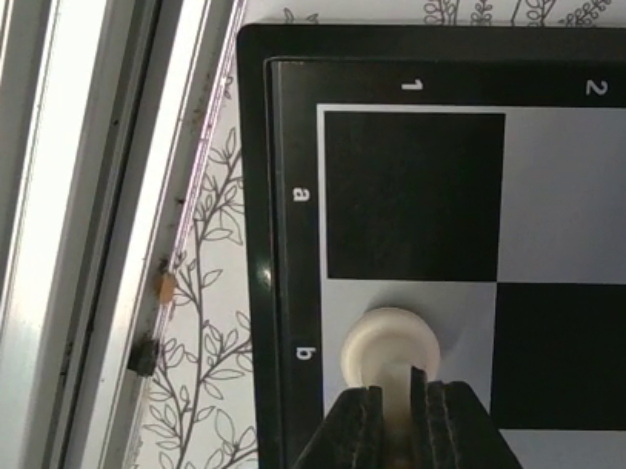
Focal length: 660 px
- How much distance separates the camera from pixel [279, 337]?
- 5.2 in
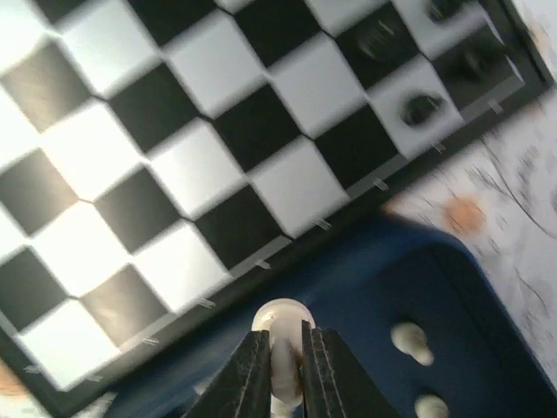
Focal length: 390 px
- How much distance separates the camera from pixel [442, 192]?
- 7.6 in
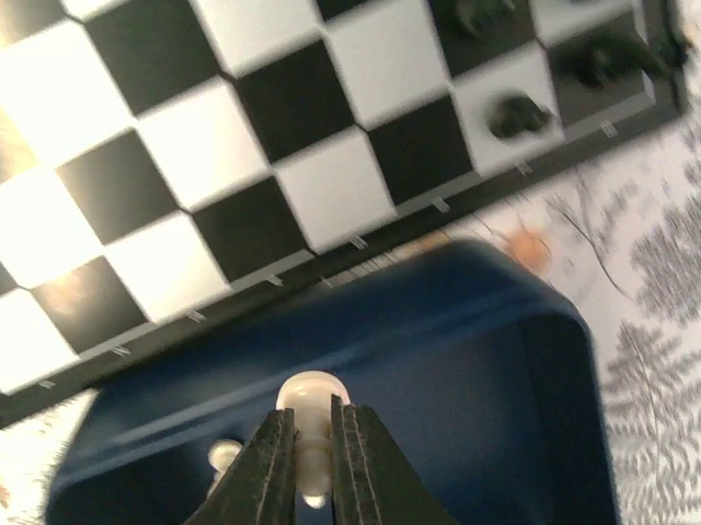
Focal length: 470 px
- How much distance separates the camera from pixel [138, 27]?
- 5.2 in
